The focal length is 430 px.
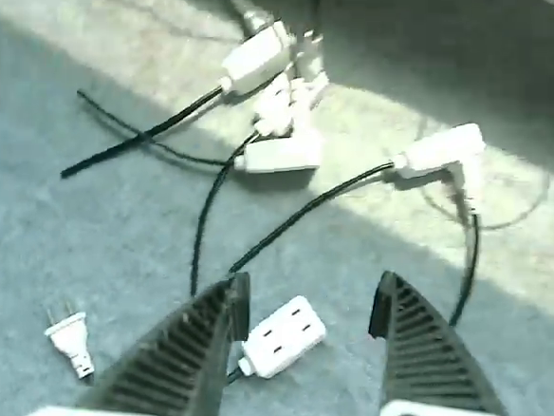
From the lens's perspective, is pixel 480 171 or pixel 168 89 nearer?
pixel 480 171

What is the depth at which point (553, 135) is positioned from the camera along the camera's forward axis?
0.296 meters

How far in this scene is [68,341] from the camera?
0.917ft

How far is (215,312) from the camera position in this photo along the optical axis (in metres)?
0.107

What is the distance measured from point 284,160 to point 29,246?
0.181 meters

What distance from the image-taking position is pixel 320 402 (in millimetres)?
271

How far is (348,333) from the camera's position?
0.910 ft

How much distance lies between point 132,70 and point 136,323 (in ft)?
0.578

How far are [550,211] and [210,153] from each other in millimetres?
236

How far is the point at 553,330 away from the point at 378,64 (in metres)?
0.214

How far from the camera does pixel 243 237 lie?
0.948ft

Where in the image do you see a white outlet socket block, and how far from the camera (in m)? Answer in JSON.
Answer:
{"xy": [284, 336], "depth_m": 0.263}

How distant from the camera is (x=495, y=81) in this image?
0.992ft

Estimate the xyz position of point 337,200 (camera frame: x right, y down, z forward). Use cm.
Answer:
(4.1, -0.5, 29.2)

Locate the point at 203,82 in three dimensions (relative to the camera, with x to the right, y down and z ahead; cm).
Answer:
(-5.3, -9.0, 30.7)

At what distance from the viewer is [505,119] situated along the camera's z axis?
29.8 centimetres

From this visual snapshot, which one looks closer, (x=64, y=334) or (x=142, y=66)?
(x=64, y=334)

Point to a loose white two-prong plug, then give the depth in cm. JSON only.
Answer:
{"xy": [69, 338], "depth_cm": 28.0}

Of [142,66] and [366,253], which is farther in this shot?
[142,66]
